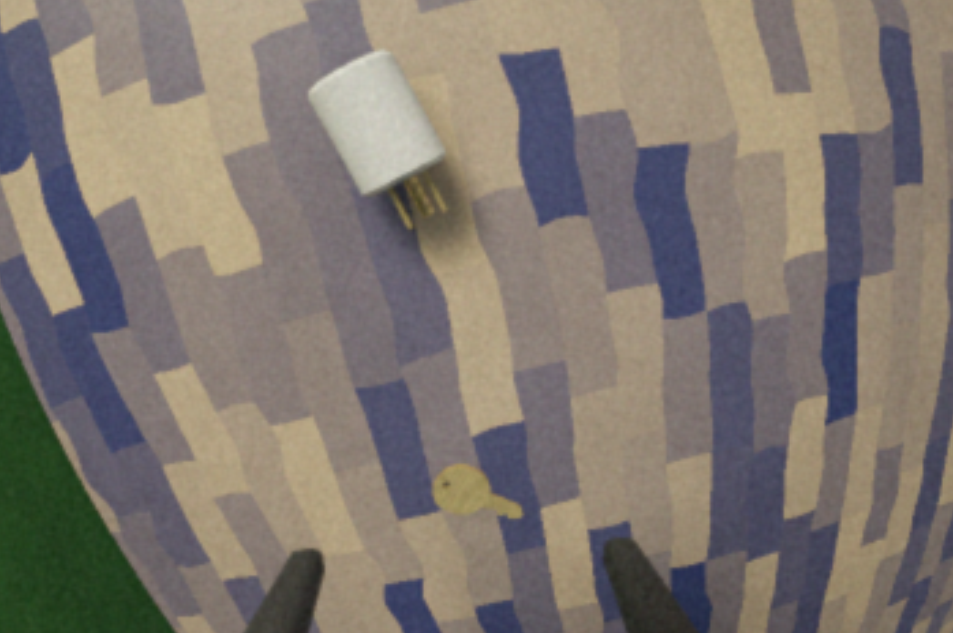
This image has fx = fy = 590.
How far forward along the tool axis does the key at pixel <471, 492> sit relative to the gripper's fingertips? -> about 4.6 inches
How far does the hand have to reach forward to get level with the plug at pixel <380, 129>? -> about 2.9 inches
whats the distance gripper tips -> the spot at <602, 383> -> about 5.2 inches
